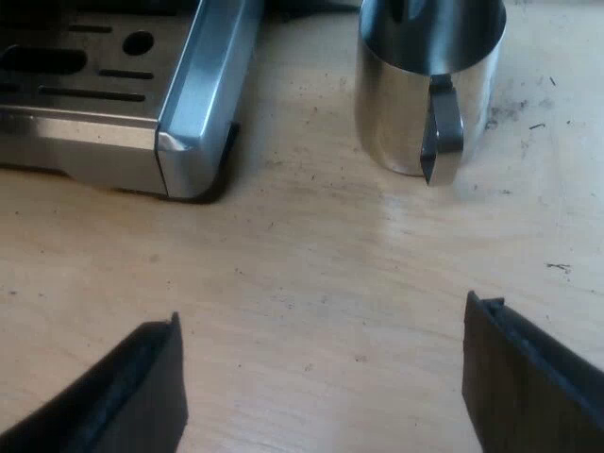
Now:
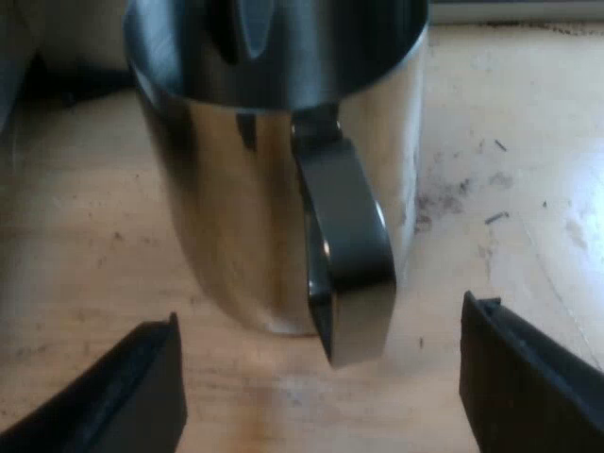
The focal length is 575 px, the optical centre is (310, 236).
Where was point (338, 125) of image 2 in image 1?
[451, 80]
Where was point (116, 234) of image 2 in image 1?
[315, 108]
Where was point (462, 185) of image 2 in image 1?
[522, 103]
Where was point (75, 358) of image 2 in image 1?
[295, 170]
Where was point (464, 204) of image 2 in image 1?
[520, 115]
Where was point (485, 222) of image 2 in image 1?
[529, 128]
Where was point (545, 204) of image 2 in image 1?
[568, 122]
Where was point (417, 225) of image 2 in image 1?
[488, 124]
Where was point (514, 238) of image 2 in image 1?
[543, 139]
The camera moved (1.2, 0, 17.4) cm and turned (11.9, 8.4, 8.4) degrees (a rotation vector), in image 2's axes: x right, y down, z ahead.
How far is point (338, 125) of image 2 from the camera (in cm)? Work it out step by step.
In image 1: (451, 80)
Lens distortion: small
Corrected for the turn = (451, 80) rotated by (-11.9, -8.4, -8.4) degrees = (347, 193)
Shift in y = 193 - 125 = 68 px
Pixels from centre = 193 - 236 = -43 px
Depth = (focal length × move down - pixels from centre × move ahead) / shift = (575 × 0 - (-43) × 17.4) / 68 = (0 - (-748.2)) / 68 = 748.2 / 68 = 11.0 cm
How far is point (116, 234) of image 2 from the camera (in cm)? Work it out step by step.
In image 1: (315, 108)
Lens distortion: small
Corrected for the turn = (315, 108) rotated by (-11.9, -8.4, -8.4) degrees = (221, 235)
Shift in x = 221 - 116 = 105 px
Pixels from centre = 221 - 310 = -89 px
Depth = (focal length × move right - pixels from centre × move ahead) / shift = (575 × 1.2 - (-89) × 17.4) / 105 = (690 - (-1548.6)) / 105 = 2238.6 / 105 = 21.3 cm
